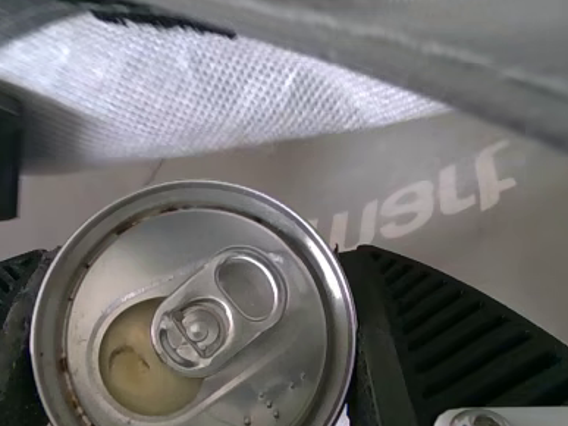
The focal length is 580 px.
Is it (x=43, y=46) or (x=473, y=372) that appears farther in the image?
(x=43, y=46)

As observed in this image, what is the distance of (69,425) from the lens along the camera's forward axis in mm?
90

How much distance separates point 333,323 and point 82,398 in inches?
1.71

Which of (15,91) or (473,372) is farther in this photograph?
(15,91)

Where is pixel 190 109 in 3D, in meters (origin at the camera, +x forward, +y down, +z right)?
(0.108, -0.019, -0.018)

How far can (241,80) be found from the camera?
10.5cm

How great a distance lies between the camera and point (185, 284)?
0.093m

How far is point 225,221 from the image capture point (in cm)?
9.9

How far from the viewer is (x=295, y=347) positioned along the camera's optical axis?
0.096 m

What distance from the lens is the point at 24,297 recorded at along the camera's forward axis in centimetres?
9.6

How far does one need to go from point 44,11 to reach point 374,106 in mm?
62

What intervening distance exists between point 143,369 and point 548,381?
61 millimetres

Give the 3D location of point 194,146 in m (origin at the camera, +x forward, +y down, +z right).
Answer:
(0.115, -0.013, -0.018)

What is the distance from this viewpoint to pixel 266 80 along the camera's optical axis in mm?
104

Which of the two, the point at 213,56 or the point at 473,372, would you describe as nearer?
the point at 473,372

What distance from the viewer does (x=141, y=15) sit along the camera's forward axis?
0.095 m

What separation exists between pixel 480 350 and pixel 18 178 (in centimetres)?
8.8

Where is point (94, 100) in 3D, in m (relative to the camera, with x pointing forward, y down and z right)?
(0.108, -0.021, -0.036)

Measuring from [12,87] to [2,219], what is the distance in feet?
0.084

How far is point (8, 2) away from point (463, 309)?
3.72 inches

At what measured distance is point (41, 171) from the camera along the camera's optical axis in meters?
0.119
